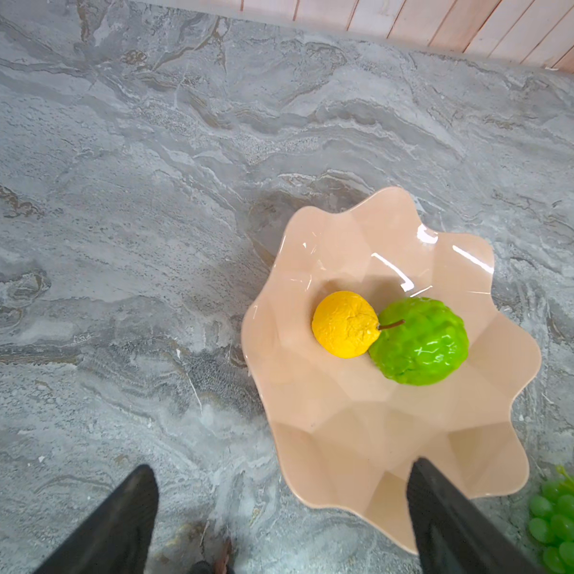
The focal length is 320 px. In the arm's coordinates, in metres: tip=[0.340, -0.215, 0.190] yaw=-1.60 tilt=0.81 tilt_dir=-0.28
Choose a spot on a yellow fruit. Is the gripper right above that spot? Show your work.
Yellow fruit: pixel (345, 324)
Where the gripper would land: (223, 435)
Gap right in the image ≈ 0.084 m
Gap up in the image ≈ 0.076 m
Image right, in the arm's axes = (cos(yaw), sin(yaw)) = (cos(-1.60), sin(-1.60)) = (-0.029, -1.000)
Image up, in the arm's axes = (-sin(yaw), cos(yaw)) = (1.000, -0.029)
Move = gap right * image right + gap up * image up = 0.084 * (-0.029, -1.000) + 0.076 * (1.000, -0.029) = (0.074, -0.086) m
Goal = tip + move = (0.340, -0.215) + (0.074, -0.086) = (0.414, -0.301) m
Distance to move = sqrt(0.074^2 + (-0.086)^2) = 0.113 m
Lined up (within 0.02 m)? 0.113 >= 0.02, so no
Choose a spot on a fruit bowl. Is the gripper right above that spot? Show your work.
Fruit bowl: pixel (354, 436)
Where the gripper would land: (223, 435)
Gap right in the image ≈ 0.107 m
Gap up in the image ≈ -0.002 m
Image right, in the arm's axes = (cos(yaw), sin(yaw)) = (cos(-1.60), sin(-1.60)) = (-0.029, -1.000)
Image up, in the arm's axes = (-sin(yaw), cos(yaw)) = (1.000, -0.029)
Move = gap right * image right + gap up * image up = 0.107 * (-0.029, -1.000) + (-0.002) * (1.000, -0.029) = (-0.005, -0.107) m
Goal = tip + move = (0.340, -0.215) + (-0.005, -0.107) = (0.335, -0.322) m
Distance to move = sqrt((-0.005)^2 + (-0.107)^2) = 0.107 m
Lined up (within 0.02 m)? 0.107 >= 0.02, so no
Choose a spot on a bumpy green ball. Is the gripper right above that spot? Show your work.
Bumpy green ball: pixel (421, 340)
Where the gripper would land: (223, 435)
Gap right in the image ≈ 0.139 m
Gap up in the image ≈ 0.064 m
Image right, in the arm's axes = (cos(yaw), sin(yaw)) = (cos(-1.60), sin(-1.60)) = (-0.029, -1.000)
Image up, in the arm's axes = (-sin(yaw), cos(yaw)) = (1.000, -0.029)
Move = gap right * image right + gap up * image up = 0.139 * (-0.029, -1.000) + 0.064 * (1.000, -0.029) = (0.060, -0.141) m
Goal = tip + move = (0.340, -0.215) + (0.060, -0.141) = (0.400, -0.356) m
Distance to move = sqrt(0.060^2 + (-0.141)^2) = 0.153 m
Lined up (within 0.02 m)? 0.153 >= 0.02, so no
